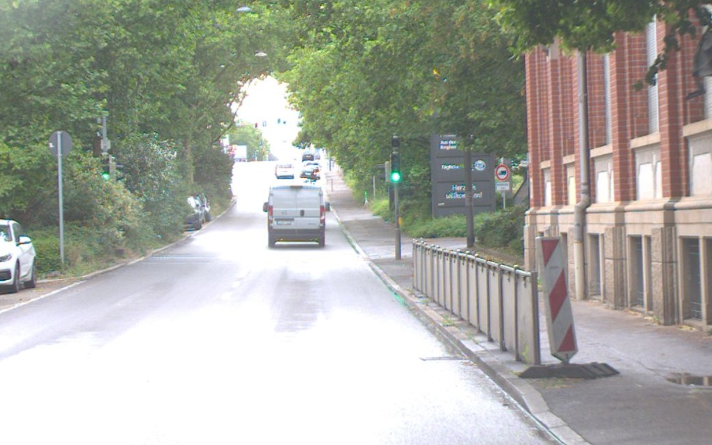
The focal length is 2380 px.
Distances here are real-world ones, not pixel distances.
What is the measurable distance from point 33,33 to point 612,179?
1961cm

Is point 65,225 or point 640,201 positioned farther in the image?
point 65,225

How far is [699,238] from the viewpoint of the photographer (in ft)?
89.7

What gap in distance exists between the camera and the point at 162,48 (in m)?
72.0

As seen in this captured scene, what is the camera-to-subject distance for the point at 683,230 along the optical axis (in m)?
27.6

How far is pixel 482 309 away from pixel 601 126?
592 cm

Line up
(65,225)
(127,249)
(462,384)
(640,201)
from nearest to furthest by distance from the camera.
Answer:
1. (462,384)
2. (640,201)
3. (65,225)
4. (127,249)

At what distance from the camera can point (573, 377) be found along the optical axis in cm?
2099

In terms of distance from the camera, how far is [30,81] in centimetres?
5457

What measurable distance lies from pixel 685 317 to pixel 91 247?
2719cm

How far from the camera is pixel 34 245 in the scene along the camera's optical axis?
46911 millimetres

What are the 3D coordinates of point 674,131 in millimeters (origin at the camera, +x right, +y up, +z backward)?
(4228, 1199, -31709)

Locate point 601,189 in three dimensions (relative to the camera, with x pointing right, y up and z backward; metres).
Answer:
(3.78, 0.51, -36.82)

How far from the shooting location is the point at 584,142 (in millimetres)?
40244

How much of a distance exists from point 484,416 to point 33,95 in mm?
37113

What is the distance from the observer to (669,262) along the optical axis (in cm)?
3013

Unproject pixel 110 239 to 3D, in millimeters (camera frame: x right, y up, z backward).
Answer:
(-5965, -407, -57775)

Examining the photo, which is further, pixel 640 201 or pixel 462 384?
pixel 640 201

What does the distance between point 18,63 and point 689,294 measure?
1088 inches

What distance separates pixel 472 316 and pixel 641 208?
274 cm

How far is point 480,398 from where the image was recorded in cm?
2036

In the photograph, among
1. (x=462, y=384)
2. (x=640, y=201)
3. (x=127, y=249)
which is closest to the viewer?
(x=462, y=384)
